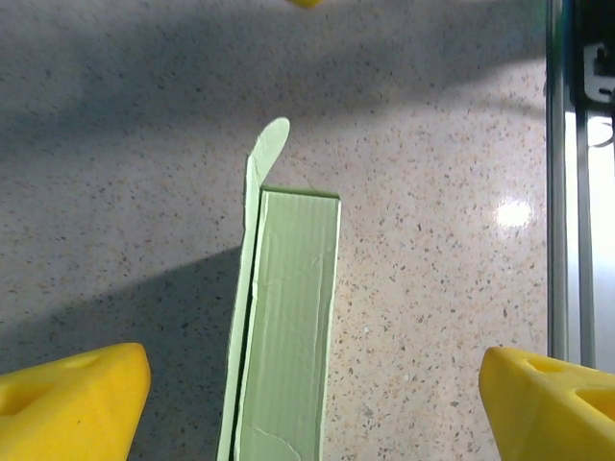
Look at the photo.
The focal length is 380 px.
viewer distance to point column 183, row 335: 26 centimeters
est. distance point column 392, row 320 to point column 42, row 212: 27 centimeters
depth order point column 530, row 445 vs point column 434, row 146 - farther: point column 434, row 146
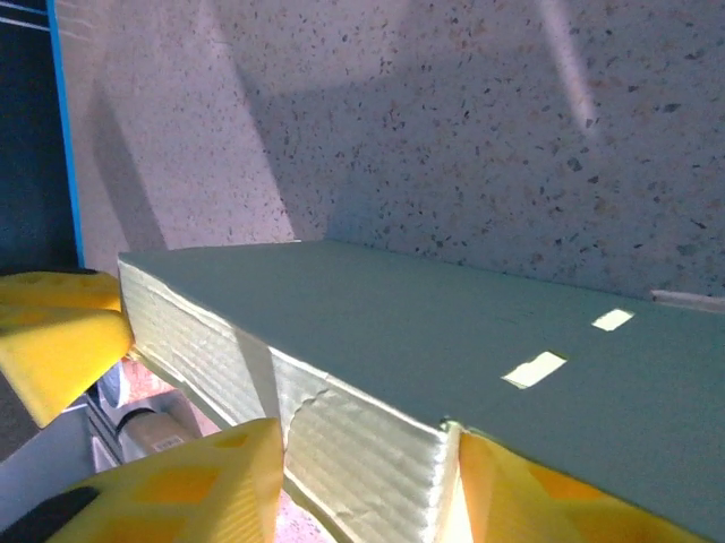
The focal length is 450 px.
viewer distance to point column 368, row 360: 9 centimeters
est. distance point column 23, row 483 to point column 48, row 328: 71 centimeters
depth order point column 13, row 138 vs point column 48, row 328 - farther: point column 13, row 138
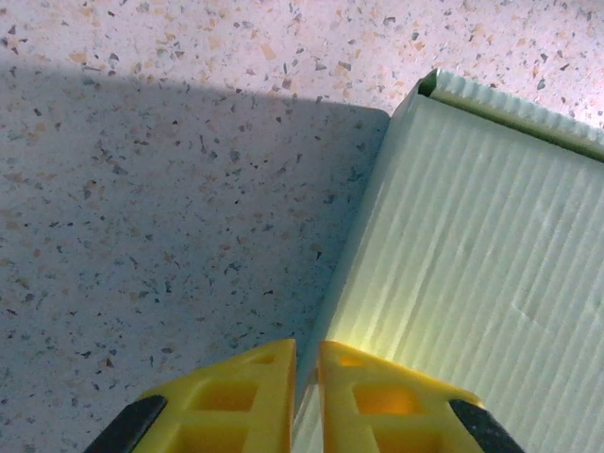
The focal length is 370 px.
viewer distance to point column 182, row 343: 12 centimeters
est. distance point column 285, row 292 to point column 182, row 343: 4 centimeters
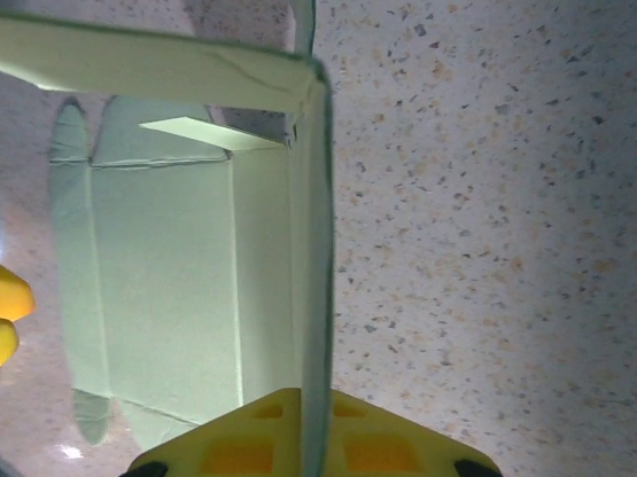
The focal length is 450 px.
viewer distance to point column 132, row 130: 23 centimeters
est. distance point column 70, row 292 to point column 294, row 337: 17 centimeters
